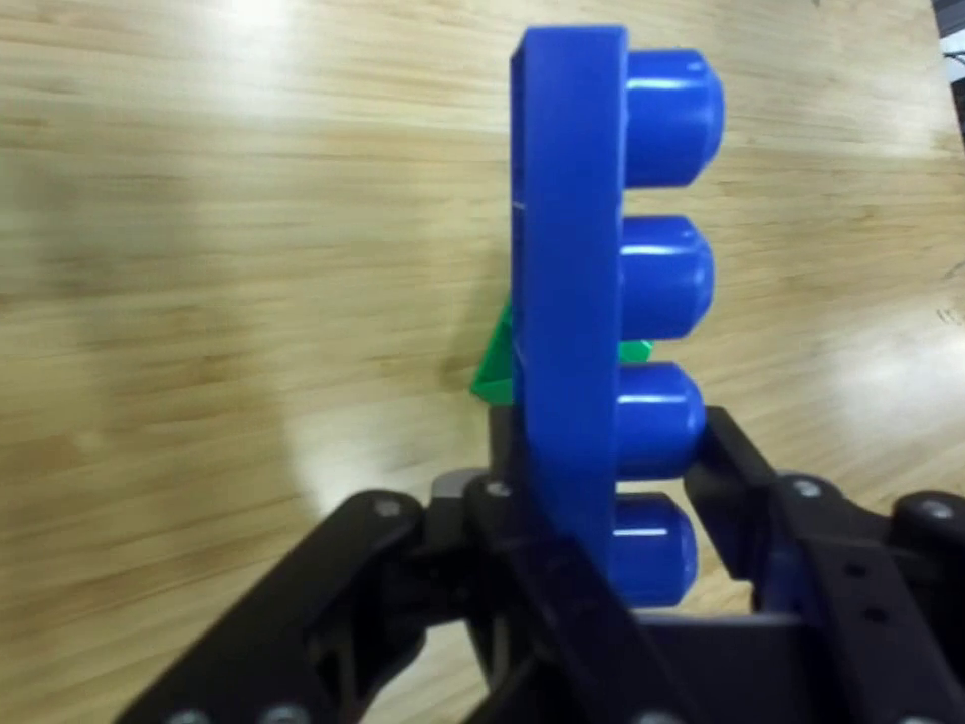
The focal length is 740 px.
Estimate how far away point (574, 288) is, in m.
0.138
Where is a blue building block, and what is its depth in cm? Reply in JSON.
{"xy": [615, 109], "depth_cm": 12.9}
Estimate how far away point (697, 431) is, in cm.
15.3
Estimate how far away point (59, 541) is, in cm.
18.6
